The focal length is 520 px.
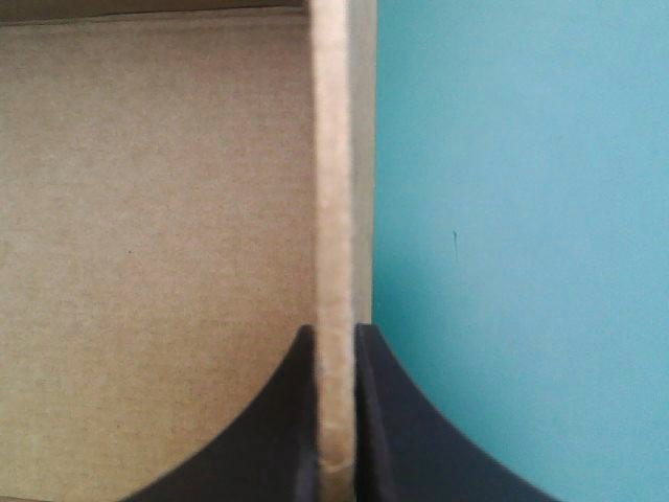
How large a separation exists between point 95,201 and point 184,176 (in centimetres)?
3.3

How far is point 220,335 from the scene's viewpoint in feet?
0.58

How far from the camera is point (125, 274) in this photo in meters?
0.18

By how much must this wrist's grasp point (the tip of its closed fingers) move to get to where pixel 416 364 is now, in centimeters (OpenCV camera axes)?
(4.9, 5.1, 18.9)

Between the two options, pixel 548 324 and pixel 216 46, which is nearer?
pixel 216 46

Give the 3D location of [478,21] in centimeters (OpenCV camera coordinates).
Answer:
(10.2, -14.5, 36.8)

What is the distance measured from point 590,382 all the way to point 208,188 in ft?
0.78

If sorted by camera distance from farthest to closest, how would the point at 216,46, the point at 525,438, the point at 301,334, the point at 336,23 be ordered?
the point at 525,438 > the point at 216,46 > the point at 301,334 > the point at 336,23

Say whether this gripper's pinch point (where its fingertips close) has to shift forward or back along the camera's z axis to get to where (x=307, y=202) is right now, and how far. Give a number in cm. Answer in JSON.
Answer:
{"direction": "forward", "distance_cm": 5.2}

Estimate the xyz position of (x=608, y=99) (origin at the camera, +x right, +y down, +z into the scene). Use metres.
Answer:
(0.176, -0.081, 0.333)

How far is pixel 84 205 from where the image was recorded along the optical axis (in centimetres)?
18.0

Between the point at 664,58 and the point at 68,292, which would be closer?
the point at 68,292

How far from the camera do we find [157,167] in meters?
0.18

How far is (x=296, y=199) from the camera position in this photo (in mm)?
174

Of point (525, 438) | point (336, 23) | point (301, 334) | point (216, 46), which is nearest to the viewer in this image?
point (336, 23)

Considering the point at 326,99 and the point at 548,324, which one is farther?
the point at 548,324

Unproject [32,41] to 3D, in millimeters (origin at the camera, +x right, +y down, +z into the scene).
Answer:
(-103, -64, 179)

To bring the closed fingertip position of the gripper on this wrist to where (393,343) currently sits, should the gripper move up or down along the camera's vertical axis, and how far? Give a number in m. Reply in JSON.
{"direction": "down", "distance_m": 0.040}

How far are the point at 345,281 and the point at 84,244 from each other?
13.5 cm

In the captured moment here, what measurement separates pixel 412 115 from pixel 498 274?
4.86 inches

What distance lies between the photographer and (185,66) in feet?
0.57

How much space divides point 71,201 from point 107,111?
0.03 meters

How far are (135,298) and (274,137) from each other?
0.243 feet

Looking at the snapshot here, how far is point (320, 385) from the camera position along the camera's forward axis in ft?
0.27

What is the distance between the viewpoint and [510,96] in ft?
1.14

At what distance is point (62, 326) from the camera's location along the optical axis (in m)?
0.18

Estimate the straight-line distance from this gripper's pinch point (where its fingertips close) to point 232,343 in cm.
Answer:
6.7
